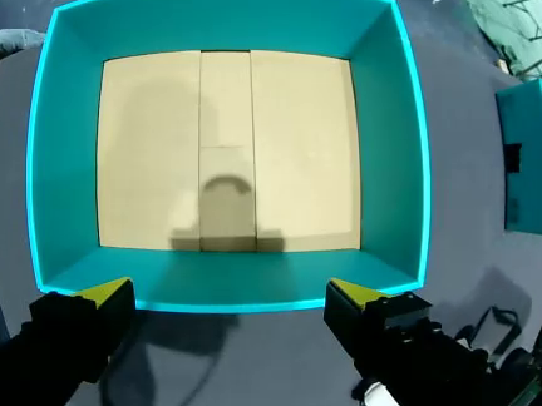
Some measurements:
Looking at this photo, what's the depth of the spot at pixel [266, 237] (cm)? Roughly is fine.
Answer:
approx. 33 centimetres
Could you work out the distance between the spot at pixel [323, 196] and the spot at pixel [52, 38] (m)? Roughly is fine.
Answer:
approx. 0.37 metres
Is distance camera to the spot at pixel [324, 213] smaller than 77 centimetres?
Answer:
yes
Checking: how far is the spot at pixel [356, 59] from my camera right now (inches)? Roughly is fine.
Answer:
approx. 12 inches
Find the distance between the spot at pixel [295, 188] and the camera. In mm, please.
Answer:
approx. 333 millimetres
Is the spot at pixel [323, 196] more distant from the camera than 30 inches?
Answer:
no
